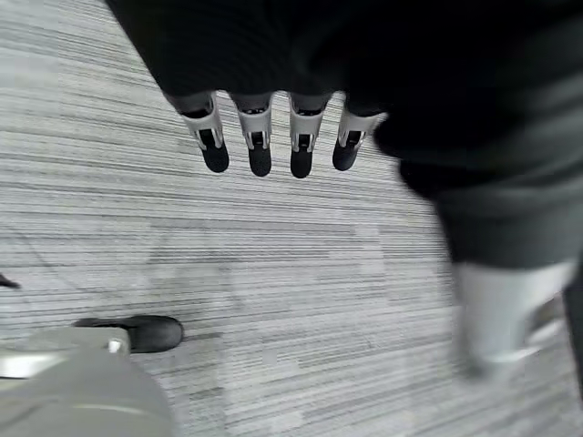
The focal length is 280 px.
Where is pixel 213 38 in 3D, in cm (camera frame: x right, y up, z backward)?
(-1.9, 4.4, -6.4)

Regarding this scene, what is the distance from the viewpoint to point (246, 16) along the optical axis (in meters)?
0.060

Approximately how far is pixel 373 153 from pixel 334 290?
1.490 ft

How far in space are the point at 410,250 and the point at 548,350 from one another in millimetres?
780

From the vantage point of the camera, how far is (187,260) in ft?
2.009

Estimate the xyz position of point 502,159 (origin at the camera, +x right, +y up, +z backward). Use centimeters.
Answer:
(4.7, 1.7, -6.5)

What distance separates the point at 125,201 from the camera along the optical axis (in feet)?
1.923

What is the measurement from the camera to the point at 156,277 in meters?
0.584

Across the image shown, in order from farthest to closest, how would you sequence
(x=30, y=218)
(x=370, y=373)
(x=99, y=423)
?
(x=370, y=373) > (x=30, y=218) > (x=99, y=423)

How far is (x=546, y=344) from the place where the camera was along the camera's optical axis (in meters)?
1.108

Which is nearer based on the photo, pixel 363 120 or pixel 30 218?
pixel 363 120

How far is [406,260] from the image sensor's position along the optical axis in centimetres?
87.5

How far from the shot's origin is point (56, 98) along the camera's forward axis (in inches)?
22.42

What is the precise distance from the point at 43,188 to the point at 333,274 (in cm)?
64.4

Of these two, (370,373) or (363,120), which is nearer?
(363,120)

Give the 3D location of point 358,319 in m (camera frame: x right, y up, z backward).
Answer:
(0.163, -0.227, -0.763)

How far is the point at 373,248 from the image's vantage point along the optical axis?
0.829 m

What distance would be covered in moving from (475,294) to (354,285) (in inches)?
26.82

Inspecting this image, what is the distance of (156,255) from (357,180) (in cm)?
57.6

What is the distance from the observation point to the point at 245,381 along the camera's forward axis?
0.618m

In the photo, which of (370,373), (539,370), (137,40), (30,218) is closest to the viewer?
(137,40)

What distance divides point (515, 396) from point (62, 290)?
1.339 metres

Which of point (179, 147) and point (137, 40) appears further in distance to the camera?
point (179, 147)
